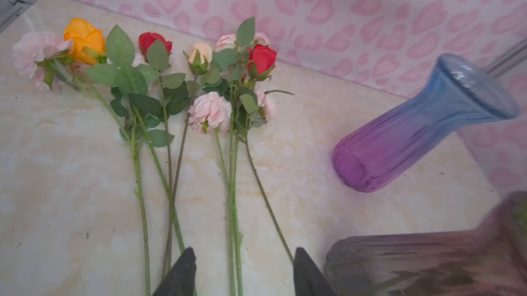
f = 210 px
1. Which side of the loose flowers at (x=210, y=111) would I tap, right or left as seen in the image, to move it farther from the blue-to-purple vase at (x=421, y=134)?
right
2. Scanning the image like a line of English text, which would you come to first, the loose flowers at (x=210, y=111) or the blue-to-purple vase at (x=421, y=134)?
the loose flowers
